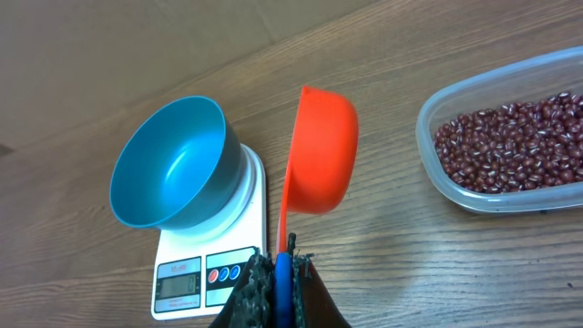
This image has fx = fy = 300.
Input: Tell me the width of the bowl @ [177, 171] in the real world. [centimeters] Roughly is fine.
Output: Roughly 17 centimeters.
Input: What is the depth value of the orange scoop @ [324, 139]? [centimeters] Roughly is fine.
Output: Roughly 12 centimeters.
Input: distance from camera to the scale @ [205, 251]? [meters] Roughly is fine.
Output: Roughly 0.35 meters.
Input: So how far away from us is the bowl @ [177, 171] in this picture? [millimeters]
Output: Roughly 406 millimeters.
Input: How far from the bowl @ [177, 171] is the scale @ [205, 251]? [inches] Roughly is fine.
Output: Roughly 5 inches.
